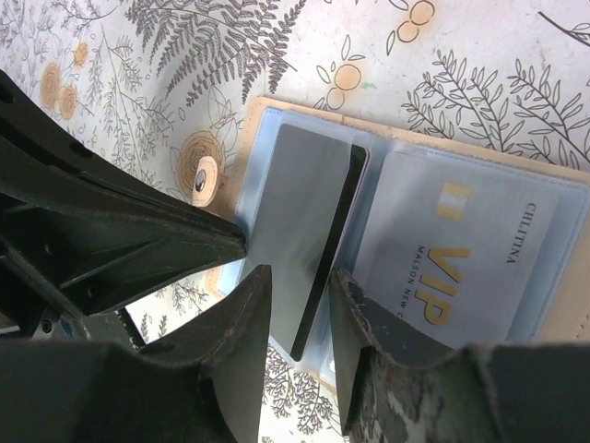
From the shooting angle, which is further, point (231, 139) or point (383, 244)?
point (231, 139)

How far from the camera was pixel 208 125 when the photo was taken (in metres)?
0.221

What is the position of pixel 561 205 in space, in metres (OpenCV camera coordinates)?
(0.077, -0.005, 0.113)

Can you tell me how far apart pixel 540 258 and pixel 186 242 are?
0.137 m

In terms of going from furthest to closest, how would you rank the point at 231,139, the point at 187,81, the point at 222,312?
the point at 187,81
the point at 231,139
the point at 222,312

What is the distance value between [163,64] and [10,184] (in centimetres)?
13.9

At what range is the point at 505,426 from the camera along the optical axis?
0.029m

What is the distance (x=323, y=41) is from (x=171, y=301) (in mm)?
164

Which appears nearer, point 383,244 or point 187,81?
point 383,244

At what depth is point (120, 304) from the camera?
0.610ft

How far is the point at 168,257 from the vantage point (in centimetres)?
18.4

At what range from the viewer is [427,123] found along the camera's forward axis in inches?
5.85

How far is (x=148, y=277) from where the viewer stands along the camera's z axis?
0.189 m

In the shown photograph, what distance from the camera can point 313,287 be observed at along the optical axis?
0.545ft

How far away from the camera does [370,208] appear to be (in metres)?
0.152

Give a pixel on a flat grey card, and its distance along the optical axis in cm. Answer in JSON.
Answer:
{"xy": [303, 204], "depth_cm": 17.0}

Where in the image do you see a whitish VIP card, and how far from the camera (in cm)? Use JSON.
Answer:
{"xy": [459, 268], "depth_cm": 12.7}

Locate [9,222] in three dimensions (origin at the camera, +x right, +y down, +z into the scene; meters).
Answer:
(-0.109, 0.001, 0.152)

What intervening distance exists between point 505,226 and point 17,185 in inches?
6.43
